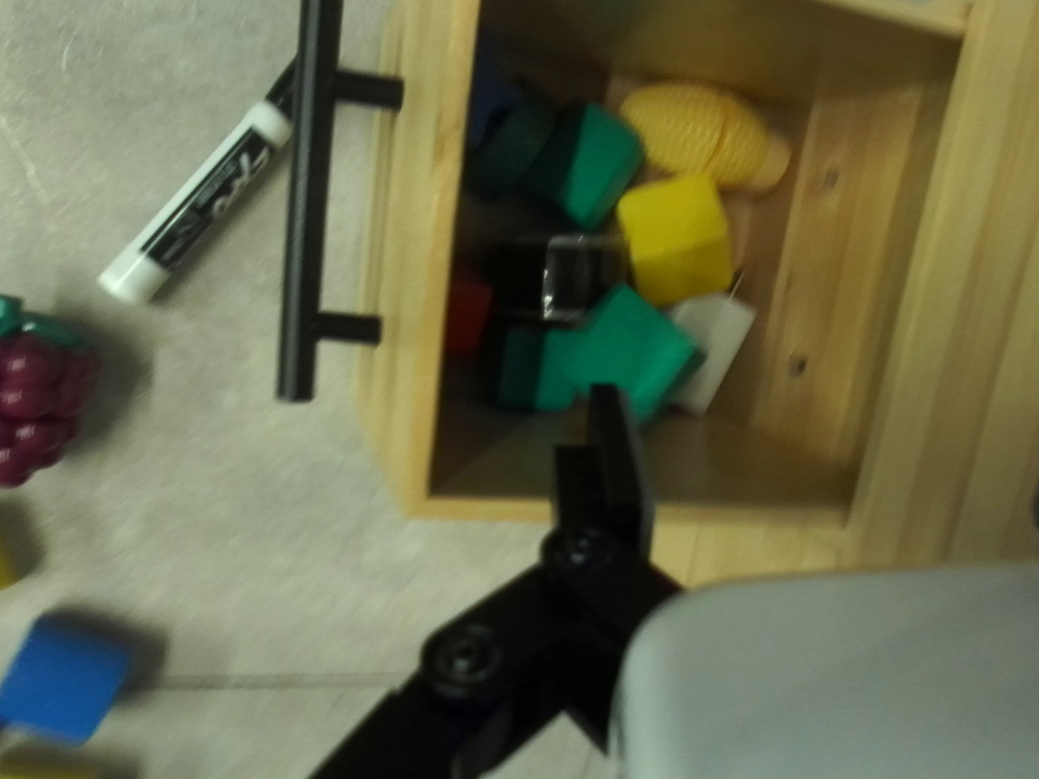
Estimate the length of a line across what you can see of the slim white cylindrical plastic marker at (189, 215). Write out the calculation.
Real span ≈ 9.3 cm
Endpoints: (116, 297), (282, 113)
Apparent span = sqrt((282 - 116)^2 + (297 - 113)^2) = 248 px
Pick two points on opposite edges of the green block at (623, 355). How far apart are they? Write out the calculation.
Real span ≈ 4.6 cm
Endpoints: (585, 324), (672, 395)
Apparent span = sqrt((672 - 585)^2 + (395 - 324)^2) = 112 px
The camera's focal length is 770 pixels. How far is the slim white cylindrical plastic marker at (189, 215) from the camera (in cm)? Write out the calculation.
Depth = focal length * real span / apparent span = 770 * 9.3 / 248 = 28.9 cm
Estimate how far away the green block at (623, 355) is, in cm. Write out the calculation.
Depth = focal length * real span / apparent span = 770 * 4.6 / 112 = 31.6 cm
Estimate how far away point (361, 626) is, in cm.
37.0
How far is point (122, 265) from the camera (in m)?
0.287
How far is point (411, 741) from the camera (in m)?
0.089
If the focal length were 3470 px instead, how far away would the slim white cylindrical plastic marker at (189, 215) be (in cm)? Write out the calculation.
Depth = focal length * real span / apparent span = 3470 * 9.3 / 248 = 130.1 cm
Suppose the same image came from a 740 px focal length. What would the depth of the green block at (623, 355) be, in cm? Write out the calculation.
Depth = focal length * real span / apparent span = 740 * 4.6 / 112 = 30.4 cm
